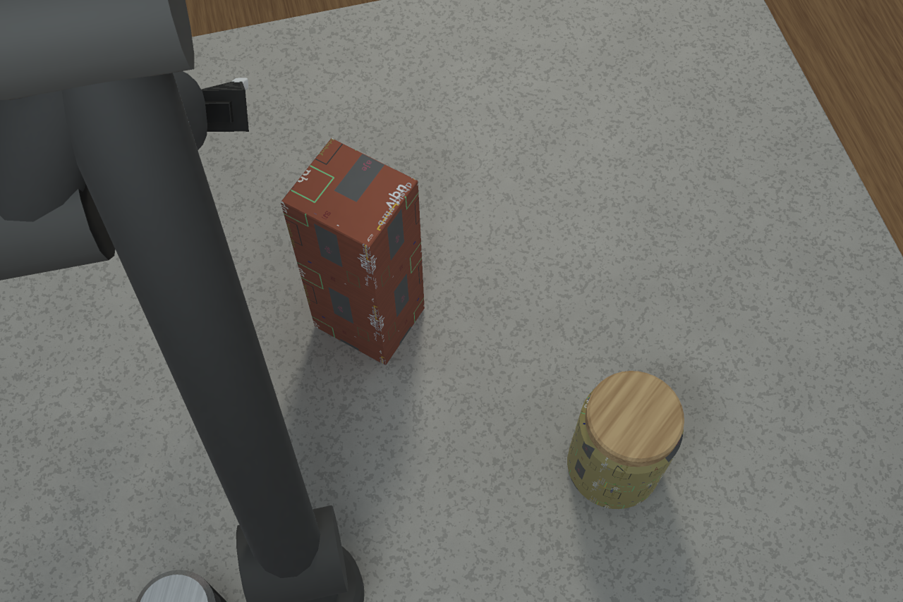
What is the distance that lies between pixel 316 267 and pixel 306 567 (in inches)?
9.32

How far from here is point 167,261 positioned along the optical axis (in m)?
0.410

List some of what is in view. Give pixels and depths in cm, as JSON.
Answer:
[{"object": "jar", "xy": [625, 439], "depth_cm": 72.2}]

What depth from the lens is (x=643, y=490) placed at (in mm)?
774

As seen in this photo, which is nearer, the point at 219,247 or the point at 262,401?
the point at 219,247

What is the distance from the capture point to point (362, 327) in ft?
2.723

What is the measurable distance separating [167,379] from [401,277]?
9.24 inches

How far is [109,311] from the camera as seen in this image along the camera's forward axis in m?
0.900

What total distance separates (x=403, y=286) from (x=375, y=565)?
0.729 feet

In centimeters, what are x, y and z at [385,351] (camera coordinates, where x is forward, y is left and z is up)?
(85.4, 5.6, -4.3)

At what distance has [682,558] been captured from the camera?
0.800m

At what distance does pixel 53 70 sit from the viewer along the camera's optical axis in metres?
0.326

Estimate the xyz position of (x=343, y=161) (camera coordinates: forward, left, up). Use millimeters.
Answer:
(729, 78, 101)

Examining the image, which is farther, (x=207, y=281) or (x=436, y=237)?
(x=436, y=237)

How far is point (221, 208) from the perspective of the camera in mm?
951

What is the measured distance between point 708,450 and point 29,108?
0.638m

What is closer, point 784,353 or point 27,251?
point 27,251

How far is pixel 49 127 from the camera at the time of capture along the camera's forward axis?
358 millimetres
